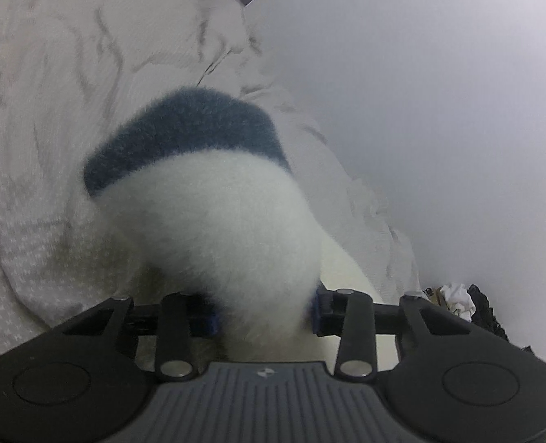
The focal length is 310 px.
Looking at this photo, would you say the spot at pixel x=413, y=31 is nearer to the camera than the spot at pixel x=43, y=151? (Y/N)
N
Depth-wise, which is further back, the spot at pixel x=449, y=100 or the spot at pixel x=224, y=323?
the spot at pixel x=449, y=100
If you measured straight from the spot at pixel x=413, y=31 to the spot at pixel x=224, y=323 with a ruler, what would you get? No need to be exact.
139 centimetres
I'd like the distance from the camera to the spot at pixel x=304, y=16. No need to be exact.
119 centimetres
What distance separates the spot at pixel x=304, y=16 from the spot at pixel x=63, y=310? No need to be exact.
148 centimetres
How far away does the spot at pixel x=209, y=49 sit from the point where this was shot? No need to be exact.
50 centimetres
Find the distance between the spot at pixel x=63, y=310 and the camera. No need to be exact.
12 centimetres
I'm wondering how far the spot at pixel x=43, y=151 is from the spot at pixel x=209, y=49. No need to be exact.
44 centimetres
